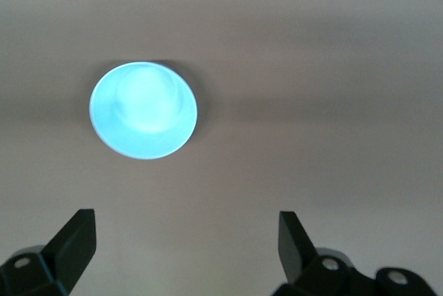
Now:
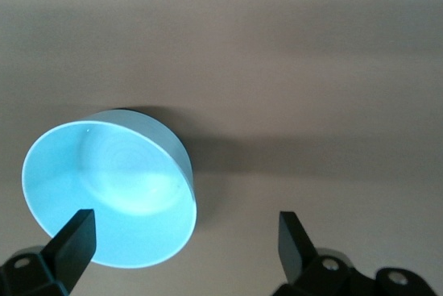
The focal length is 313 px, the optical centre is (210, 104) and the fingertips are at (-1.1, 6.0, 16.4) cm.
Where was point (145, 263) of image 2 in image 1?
[156, 155]
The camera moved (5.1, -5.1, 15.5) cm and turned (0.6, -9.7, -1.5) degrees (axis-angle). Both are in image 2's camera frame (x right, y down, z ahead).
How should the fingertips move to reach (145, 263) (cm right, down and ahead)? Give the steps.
Same point in image 1: (156, 155)
Lens distortion: small
With the camera's turn undone = (156, 155) rotated by (-0.6, 9.7, 1.5) degrees = (208, 157)
Parallax in y = 157 - 263 = -106 px
Pixels from centre = 157 - 104 = 53 px
Depth = (focal length * move down - pixels from centre * move ahead) / parallax = (313 * (-5.1) - 53 * 15.5) / (-106) = (-1596.3 - 821.5) / (-106) = -2417.8 / (-106) = 22.8 cm
Right of the camera = (x - centre x) * depth / focal length = (145 - 210) * 22.8 / 313 = -4.7 cm
Down from the camera = (y - centre y) * depth / focal length = (263 - 104) * 22.8 / 313 = 11.6 cm
Offset = (right, down, depth) - fingertips = (-4.7, 11.6, 22.8) - (-1.1, 6.0, 16.4) = (-3.6, 5.6, 6.4) cm
If I closed now, would that point be between the fingertips? no
